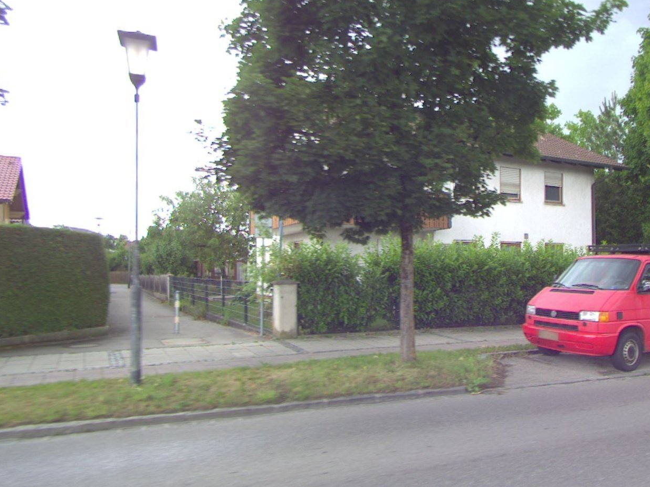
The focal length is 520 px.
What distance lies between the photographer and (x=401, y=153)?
21.9ft

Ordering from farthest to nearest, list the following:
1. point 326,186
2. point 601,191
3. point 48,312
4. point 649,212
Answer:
point 601,191 → point 649,212 → point 48,312 → point 326,186

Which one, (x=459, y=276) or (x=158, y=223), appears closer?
(x=459, y=276)

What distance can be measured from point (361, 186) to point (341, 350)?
304 cm

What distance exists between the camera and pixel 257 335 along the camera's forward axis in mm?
10580

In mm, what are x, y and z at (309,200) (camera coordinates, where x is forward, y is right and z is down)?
(6777, -182, -534)

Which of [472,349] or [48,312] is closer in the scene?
[472,349]

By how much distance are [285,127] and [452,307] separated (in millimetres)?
7897

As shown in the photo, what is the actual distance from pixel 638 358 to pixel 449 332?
12.6 ft

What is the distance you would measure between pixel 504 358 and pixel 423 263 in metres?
4.04

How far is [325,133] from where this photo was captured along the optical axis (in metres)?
6.60

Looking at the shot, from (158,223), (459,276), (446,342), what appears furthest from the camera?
(158,223)

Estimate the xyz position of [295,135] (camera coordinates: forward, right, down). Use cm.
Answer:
(605, -32, -119)

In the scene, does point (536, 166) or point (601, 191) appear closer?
point (536, 166)

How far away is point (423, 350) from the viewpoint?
833 centimetres

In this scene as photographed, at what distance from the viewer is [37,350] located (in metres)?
8.81

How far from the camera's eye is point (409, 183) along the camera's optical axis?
690cm

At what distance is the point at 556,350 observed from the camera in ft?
30.7

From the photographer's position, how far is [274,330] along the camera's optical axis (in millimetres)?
10815

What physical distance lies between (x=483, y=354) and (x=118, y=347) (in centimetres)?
623

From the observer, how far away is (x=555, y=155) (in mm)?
19219

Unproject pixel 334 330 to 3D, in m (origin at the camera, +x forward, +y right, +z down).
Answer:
(11.33, 0.21, 1.84)

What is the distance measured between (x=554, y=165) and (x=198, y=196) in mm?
21391
